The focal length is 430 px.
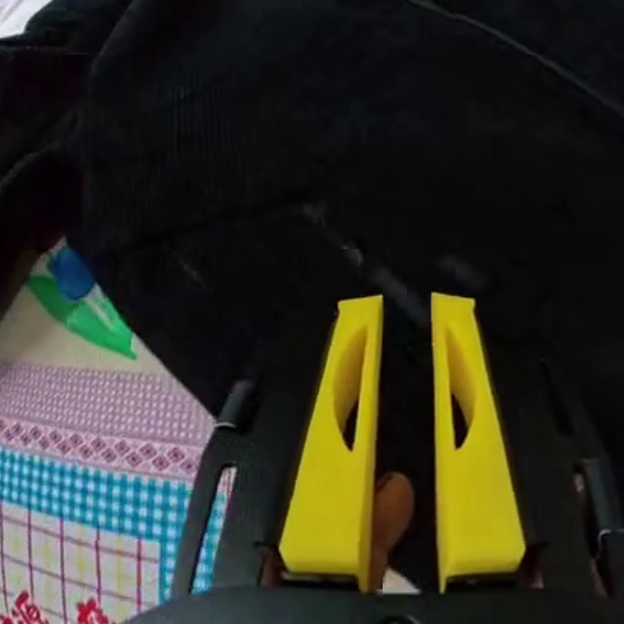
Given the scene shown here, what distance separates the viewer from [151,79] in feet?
0.788

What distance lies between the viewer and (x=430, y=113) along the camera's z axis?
0.209 m

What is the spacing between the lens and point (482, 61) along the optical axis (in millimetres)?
211

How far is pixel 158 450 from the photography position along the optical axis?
20.9 cm

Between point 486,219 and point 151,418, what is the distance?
19.6 centimetres

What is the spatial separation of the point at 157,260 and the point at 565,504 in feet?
0.694

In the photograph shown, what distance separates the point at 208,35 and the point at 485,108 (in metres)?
0.180

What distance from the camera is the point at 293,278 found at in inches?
8.06

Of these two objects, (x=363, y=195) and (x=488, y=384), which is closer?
(x=488, y=384)

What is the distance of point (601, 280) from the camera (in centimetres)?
17.5

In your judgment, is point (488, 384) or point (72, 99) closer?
point (488, 384)

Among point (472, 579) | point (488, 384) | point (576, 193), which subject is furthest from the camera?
point (576, 193)

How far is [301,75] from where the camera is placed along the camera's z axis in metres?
0.226

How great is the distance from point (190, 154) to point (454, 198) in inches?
5.64

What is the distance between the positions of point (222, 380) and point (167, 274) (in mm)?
62

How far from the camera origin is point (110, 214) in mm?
228

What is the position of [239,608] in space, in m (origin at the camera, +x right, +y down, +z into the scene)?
(-0.012, 0.040, 0.051)

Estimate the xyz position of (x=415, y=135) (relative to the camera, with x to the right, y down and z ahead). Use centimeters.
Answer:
(5.1, -9.2, 20.8)

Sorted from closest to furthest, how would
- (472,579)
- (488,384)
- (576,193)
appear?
(472,579) < (488,384) < (576,193)

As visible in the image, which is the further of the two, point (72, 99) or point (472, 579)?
point (72, 99)

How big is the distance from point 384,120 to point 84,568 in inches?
11.68

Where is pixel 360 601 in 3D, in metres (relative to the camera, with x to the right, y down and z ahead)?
(0.005, 0.039, 0.050)

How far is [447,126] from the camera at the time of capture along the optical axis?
0.675 ft
